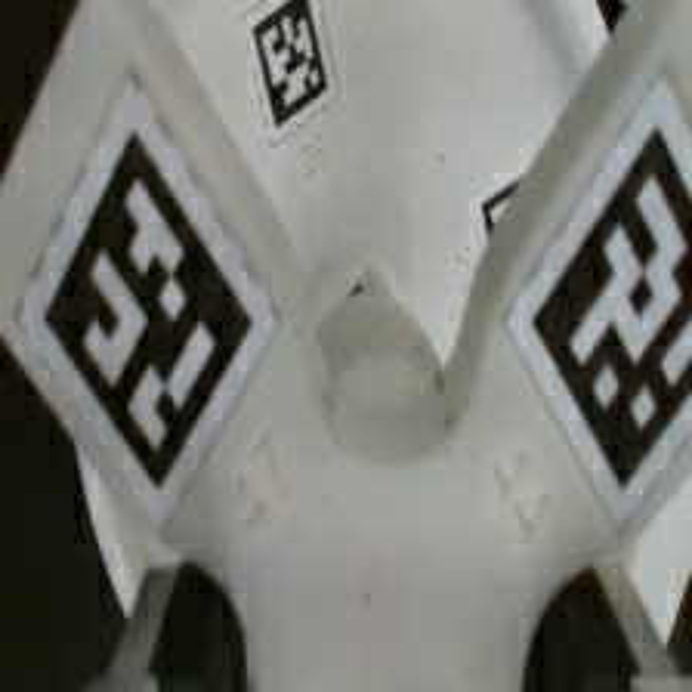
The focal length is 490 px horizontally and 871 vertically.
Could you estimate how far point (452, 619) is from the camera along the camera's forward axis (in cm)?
7.2

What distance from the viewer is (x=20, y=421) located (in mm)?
189

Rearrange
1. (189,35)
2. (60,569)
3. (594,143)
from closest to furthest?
(594,143) < (189,35) < (60,569)

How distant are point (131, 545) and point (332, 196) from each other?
0.104 m

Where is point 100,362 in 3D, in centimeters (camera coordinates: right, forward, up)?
(-3.2, 6.3, -0.2)

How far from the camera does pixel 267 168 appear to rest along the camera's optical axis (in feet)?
0.571

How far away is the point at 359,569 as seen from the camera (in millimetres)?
71

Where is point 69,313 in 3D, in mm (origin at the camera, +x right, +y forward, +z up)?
(-35, 61, 2)

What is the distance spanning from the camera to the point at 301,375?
0.210 feet

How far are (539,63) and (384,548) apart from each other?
13.7 centimetres

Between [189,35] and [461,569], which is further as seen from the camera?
[189,35]

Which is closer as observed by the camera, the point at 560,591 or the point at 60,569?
the point at 560,591

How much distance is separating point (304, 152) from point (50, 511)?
0.128m

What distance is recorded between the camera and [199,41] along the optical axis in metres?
0.168

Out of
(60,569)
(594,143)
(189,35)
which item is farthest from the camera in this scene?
(60,569)

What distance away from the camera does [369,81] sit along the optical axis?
0.560 ft

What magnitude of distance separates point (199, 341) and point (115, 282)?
11 mm

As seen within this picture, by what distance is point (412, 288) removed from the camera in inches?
7.09

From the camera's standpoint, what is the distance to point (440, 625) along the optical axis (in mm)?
72

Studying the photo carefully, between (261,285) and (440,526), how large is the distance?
0.031m

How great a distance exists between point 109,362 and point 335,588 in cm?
3.5

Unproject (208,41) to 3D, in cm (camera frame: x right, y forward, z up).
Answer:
(-4.9, 16.8, 5.8)

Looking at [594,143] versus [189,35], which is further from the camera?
[189,35]
